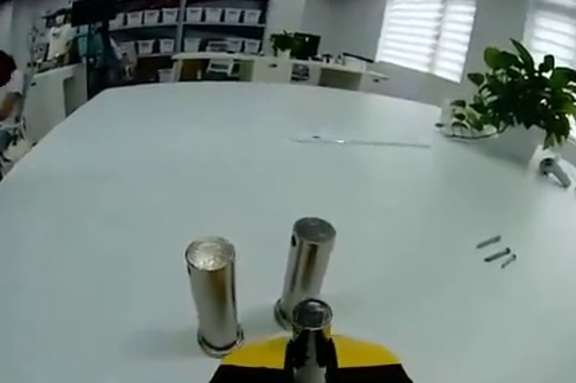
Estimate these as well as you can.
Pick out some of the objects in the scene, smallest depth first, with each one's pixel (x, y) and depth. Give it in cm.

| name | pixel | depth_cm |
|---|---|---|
| green potted plant | [283, 43] | 284.9 |
| white storage bin | [169, 15] | 350.3 |
| white storage bin | [193, 15] | 365.0 |
| white storage bin | [231, 15] | 388.7 |
| white storage bin | [190, 44] | 394.1 |
| white storage bin | [251, 16] | 402.7 |

